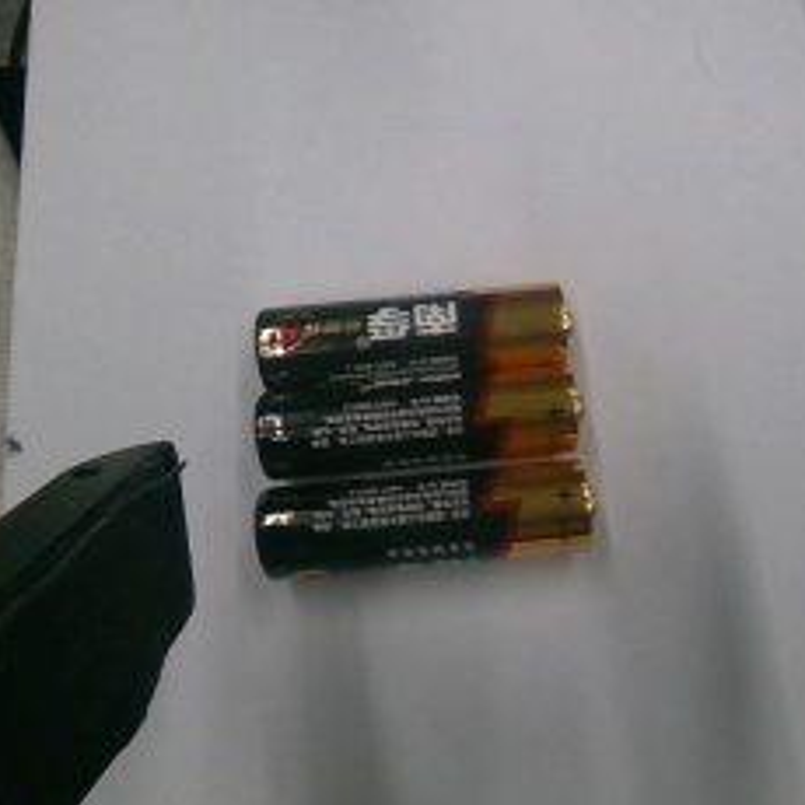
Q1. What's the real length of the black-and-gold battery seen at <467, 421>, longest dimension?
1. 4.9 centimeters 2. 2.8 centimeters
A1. 1

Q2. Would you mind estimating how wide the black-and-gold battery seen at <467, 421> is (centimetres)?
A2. 1.2 centimeters.

